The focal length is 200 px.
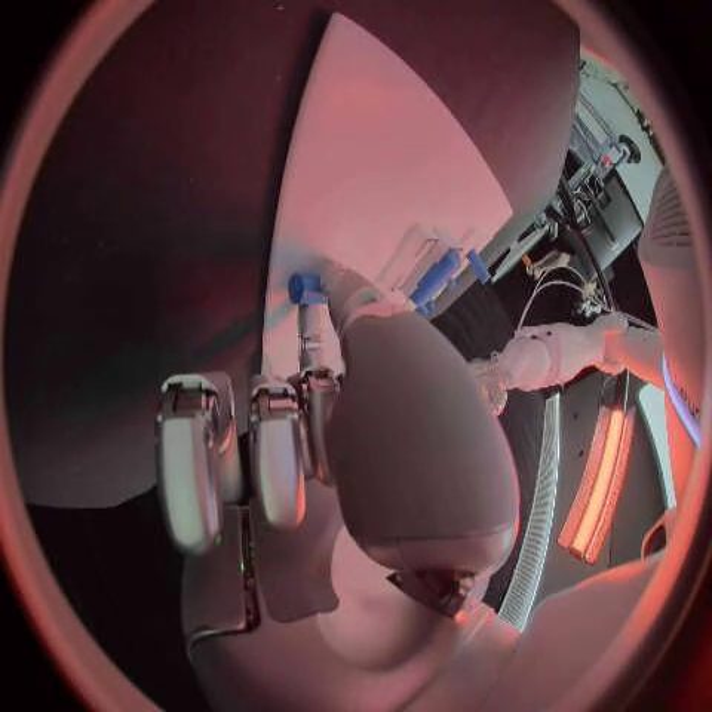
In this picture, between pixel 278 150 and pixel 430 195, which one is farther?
pixel 430 195

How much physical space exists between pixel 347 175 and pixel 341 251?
43 mm

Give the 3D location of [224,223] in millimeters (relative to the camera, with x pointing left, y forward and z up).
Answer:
(49, 63, 42)

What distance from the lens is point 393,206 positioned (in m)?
0.108

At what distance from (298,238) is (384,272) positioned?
9.8 cm

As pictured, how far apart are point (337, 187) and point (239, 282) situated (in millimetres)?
61

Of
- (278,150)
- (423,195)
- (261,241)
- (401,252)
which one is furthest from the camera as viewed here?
(401,252)

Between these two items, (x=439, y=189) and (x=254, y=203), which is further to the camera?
(x=439, y=189)

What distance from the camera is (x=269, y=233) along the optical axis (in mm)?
81

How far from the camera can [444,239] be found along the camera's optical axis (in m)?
0.151

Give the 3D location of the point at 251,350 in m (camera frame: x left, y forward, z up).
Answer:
(0.077, 0.144, 0.003)

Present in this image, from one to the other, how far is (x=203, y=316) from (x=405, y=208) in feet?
0.435

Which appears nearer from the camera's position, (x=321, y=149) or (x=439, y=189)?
(x=321, y=149)

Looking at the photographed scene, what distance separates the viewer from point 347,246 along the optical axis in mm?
117

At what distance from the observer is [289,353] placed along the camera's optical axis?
0.183 metres

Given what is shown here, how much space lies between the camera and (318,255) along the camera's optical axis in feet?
0.354

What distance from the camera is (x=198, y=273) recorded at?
2.76 inches

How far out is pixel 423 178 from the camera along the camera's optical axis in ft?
0.327

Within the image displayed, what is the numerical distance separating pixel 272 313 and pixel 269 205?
0.205 feet

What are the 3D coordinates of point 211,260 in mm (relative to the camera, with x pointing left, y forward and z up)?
(60, 71, 33)

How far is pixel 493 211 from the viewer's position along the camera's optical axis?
18.9 centimetres

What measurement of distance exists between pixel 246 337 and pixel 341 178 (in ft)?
0.331

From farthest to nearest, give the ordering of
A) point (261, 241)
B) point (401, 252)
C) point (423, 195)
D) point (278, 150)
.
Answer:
point (401, 252) > point (423, 195) > point (261, 241) > point (278, 150)
